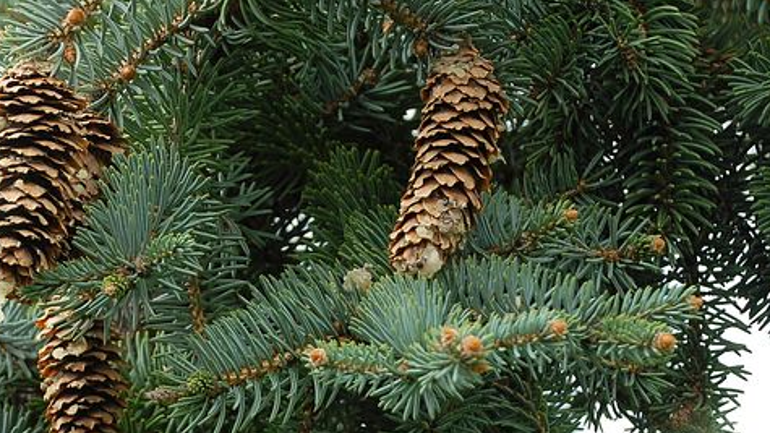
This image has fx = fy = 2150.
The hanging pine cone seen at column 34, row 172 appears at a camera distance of 74 cm.
